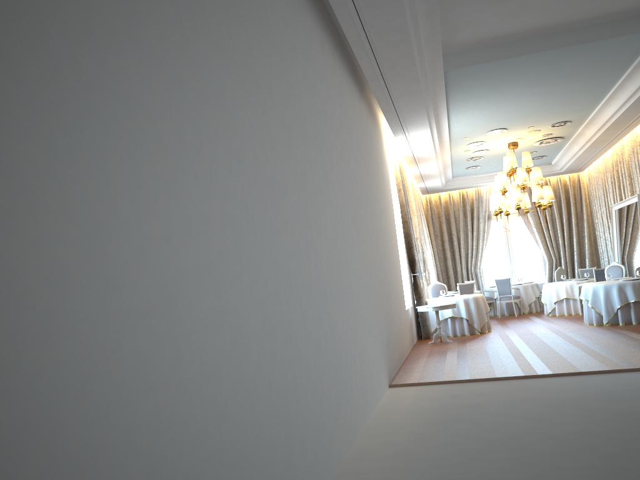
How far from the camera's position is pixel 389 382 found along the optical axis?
7344 mm

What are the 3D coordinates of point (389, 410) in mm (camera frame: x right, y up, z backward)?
(751, -1843, -5974)

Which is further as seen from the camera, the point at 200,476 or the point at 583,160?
the point at 583,160

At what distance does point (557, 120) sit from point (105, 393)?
39.1ft

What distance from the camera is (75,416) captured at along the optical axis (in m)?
1.55

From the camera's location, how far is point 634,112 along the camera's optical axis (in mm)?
10725

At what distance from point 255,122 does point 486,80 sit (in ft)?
21.1

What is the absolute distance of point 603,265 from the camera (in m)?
16.5

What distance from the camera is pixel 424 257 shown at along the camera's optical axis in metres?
14.9

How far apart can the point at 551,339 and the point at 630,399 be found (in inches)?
185

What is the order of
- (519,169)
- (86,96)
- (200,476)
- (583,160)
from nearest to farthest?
1. (86,96)
2. (200,476)
3. (519,169)
4. (583,160)

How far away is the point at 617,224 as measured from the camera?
1378 cm

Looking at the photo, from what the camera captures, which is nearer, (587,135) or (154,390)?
(154,390)

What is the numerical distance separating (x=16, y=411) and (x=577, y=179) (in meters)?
18.4

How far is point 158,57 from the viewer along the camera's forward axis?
230cm

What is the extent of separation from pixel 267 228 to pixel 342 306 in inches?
78.7

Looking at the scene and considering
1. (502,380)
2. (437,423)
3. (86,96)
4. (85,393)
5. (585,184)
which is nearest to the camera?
(85,393)

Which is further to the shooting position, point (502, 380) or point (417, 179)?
point (417, 179)

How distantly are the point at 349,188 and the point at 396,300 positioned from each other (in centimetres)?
360

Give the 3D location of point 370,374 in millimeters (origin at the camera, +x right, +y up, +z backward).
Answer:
(562, -1486, -6113)

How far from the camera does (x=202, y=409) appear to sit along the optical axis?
227 centimetres

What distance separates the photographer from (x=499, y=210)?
12.8 m

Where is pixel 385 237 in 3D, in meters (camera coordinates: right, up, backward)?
(1.08, 0.04, -9.04)
